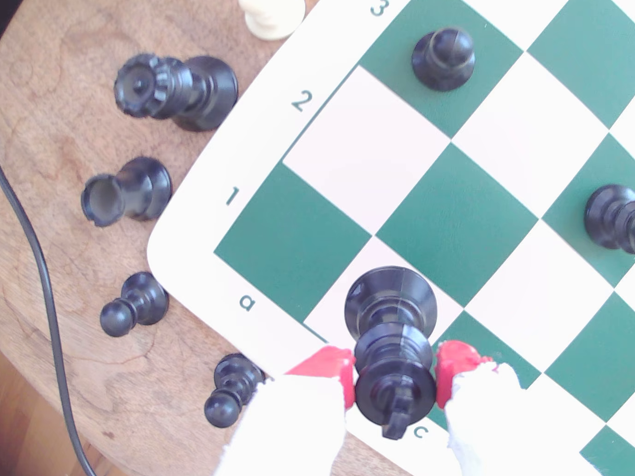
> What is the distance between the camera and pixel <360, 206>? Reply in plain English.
It's roughly 6.8 in from the lens.
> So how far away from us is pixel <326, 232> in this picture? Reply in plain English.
6.9 in from the camera.
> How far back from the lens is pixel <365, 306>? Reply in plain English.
Its depth is about 5.4 in.
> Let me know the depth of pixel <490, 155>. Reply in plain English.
About 6.5 in from the camera.
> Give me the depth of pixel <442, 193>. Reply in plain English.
Roughly 6.6 in.
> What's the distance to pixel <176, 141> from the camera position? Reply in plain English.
It's about 7.0 in away.
